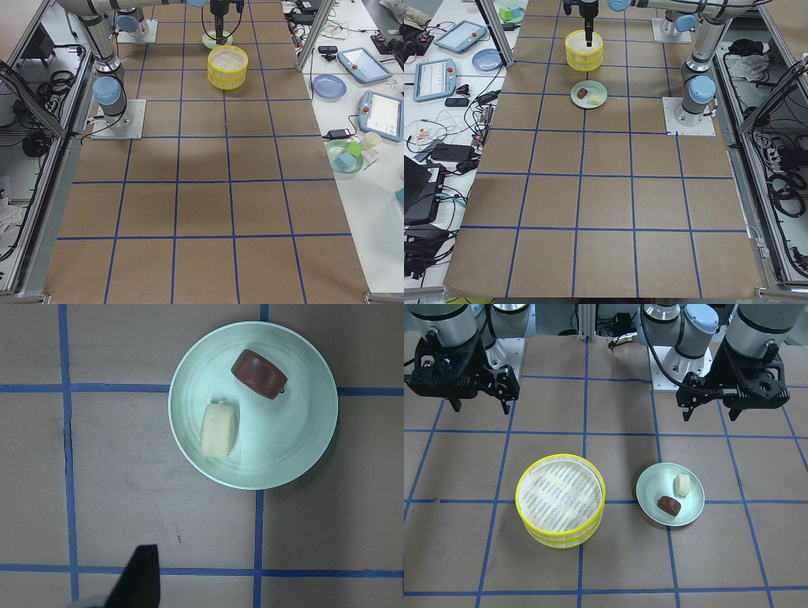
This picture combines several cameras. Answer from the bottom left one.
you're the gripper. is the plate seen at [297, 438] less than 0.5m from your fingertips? Yes.
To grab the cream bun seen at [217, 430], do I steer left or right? Left, that's it.
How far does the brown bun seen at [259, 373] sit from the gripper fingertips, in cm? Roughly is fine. Looks like 30cm.
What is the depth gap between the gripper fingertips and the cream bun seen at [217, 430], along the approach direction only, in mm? About 299mm, forward only.
